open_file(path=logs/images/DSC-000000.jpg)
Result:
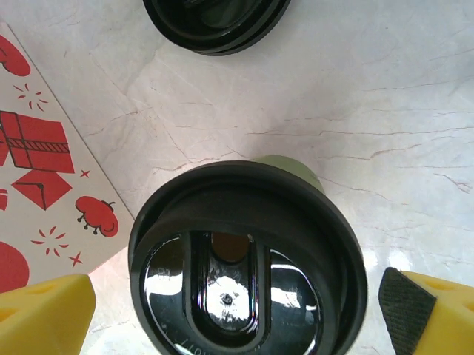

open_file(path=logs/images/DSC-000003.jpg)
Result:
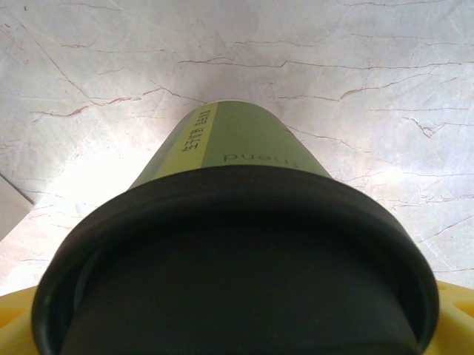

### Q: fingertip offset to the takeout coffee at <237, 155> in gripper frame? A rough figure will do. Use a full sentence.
The end effector reaches the takeout coffee at <237, 155> with its fingertips after moving 0 cm left, 5 cm up and 0 cm back.

